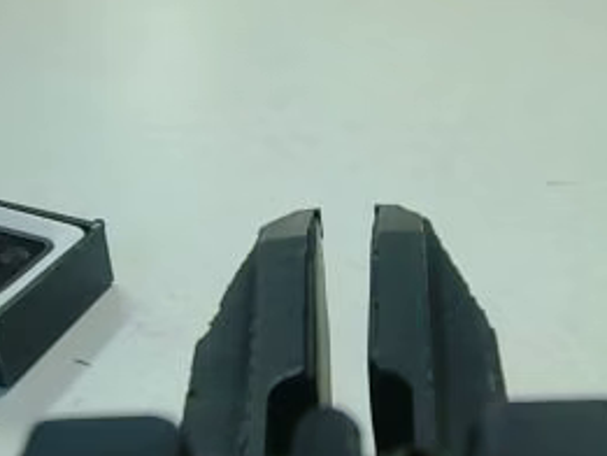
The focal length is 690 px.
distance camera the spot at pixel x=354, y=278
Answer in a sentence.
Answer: The z-distance from the camera to the spot at pixel x=354, y=278 is 21.3 centimetres.
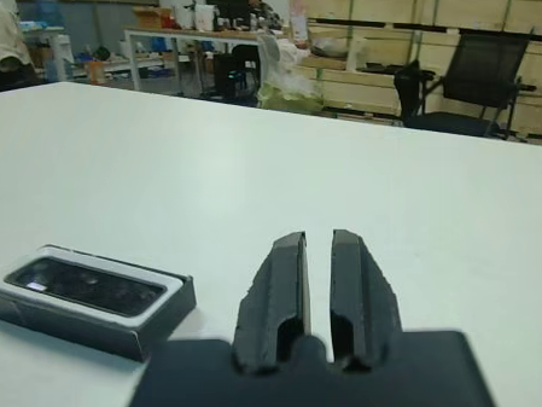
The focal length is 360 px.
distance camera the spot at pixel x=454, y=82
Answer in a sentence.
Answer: The z-distance from the camera to the spot at pixel x=454, y=82 is 223.0 centimetres.
